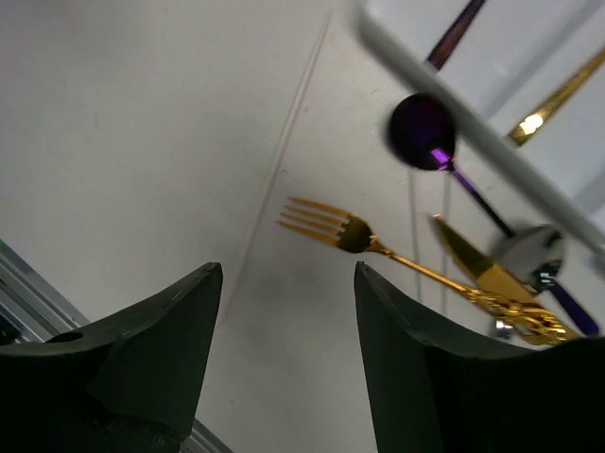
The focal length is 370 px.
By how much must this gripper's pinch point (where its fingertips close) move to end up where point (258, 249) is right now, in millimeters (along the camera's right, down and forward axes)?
(-26, -4, 124)

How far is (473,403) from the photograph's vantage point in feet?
0.18

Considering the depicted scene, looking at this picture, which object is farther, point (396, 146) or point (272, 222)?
point (272, 222)

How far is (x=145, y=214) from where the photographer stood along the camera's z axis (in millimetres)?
280

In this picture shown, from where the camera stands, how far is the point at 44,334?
31.7 centimetres

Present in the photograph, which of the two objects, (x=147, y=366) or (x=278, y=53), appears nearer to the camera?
(x=147, y=366)

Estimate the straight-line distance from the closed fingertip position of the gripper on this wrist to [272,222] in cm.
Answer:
12.2

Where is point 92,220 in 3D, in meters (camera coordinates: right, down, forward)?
(-0.165, -0.009, 0.287)

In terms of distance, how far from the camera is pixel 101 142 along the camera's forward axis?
273 millimetres

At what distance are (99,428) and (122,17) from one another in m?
0.28

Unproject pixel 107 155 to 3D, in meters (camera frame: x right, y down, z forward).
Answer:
(-0.146, -0.057, 0.274)

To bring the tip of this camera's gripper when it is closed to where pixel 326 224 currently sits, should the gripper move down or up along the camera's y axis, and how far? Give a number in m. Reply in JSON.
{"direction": "up", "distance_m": 0.022}

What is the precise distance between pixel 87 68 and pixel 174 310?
0.25 metres

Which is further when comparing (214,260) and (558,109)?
(214,260)

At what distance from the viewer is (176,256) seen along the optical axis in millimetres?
284

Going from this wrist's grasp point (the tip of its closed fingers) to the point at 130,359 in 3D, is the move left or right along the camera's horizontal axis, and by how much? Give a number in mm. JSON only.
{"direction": "left", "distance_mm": 28}

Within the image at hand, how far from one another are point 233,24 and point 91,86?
0.11 meters

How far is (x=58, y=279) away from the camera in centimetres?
30.3

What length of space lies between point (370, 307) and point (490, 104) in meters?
0.18

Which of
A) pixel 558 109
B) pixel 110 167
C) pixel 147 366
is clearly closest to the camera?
pixel 147 366

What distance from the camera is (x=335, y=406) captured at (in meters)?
0.29

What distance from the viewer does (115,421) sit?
6.8cm

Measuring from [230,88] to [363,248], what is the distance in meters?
0.14

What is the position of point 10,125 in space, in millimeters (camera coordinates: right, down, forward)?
(-223, -81, 280)

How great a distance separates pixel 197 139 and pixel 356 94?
11.5 cm

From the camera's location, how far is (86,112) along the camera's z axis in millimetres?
269

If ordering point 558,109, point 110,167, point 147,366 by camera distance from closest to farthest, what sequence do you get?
point 147,366 < point 558,109 < point 110,167
